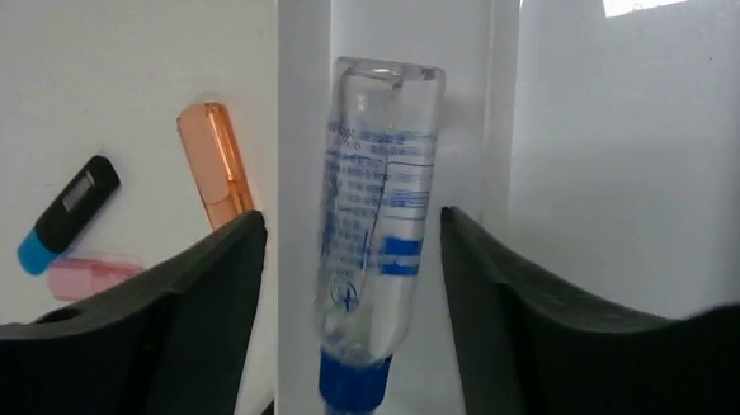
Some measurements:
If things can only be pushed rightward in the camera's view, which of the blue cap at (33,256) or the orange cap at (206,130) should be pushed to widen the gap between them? The orange cap.
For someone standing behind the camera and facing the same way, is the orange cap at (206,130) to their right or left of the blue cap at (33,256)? Right.
